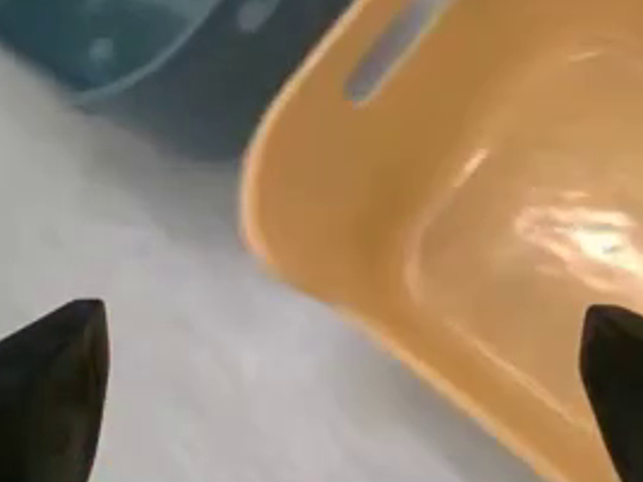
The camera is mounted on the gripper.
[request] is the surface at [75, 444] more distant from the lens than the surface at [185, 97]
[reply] no
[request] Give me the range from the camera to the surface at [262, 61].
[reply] 24.8 centimeters
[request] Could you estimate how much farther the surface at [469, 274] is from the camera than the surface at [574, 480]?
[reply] 6.6 centimeters
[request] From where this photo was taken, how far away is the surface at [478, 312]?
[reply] 23.7 centimeters
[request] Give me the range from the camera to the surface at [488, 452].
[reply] 22.9 centimeters
